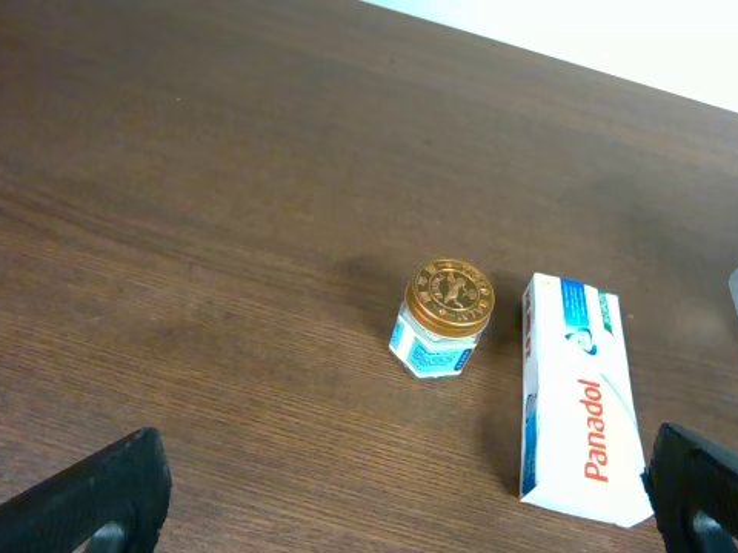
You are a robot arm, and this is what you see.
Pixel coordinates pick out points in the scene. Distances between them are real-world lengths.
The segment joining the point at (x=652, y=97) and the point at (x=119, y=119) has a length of 51.2 centimeters.
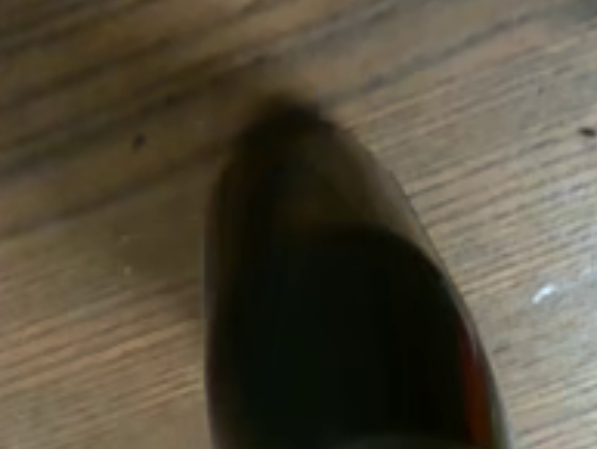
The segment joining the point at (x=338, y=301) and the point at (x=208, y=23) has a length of 6.8 centimeters.
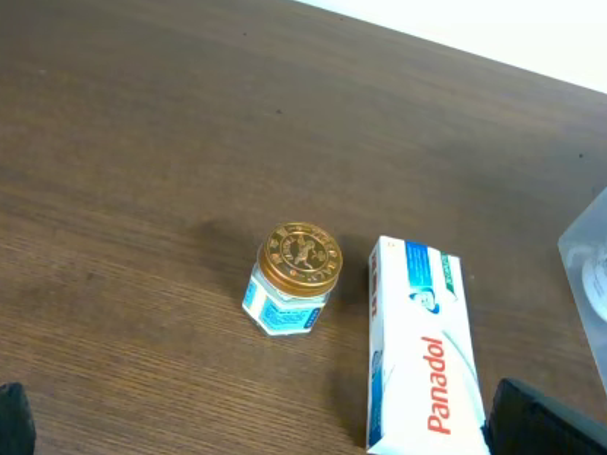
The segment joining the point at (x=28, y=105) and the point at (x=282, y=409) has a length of 27.1 centimeters.
